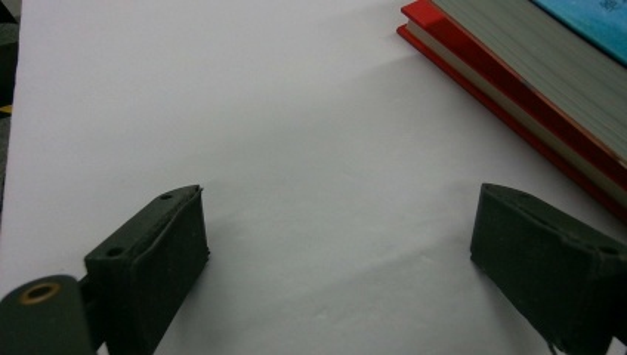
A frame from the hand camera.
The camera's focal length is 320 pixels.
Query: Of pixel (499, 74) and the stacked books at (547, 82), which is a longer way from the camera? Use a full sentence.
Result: For pixel (499, 74) versus the stacked books at (547, 82), the deeper object is pixel (499, 74).
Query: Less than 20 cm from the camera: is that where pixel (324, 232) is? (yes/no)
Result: Yes
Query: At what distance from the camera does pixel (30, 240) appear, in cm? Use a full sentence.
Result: Seen from the camera, pixel (30, 240) lies at a depth of 10.0 cm.
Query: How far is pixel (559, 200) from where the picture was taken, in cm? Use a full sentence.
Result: Relative to the camera, pixel (559, 200) sits at a depth of 10.6 cm.
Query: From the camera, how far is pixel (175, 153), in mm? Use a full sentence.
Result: The camera is separated from pixel (175, 153) by 116 mm.
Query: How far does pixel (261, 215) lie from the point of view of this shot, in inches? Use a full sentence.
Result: In camera coordinates, pixel (261, 215) has a depth of 4.1 in.
